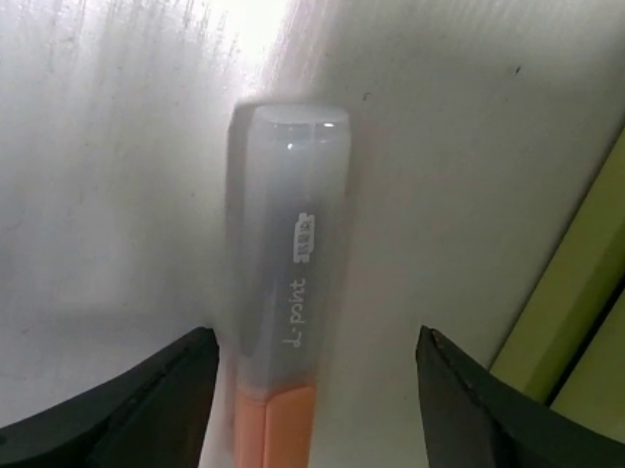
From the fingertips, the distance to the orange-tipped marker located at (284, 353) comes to 0.9 cm.
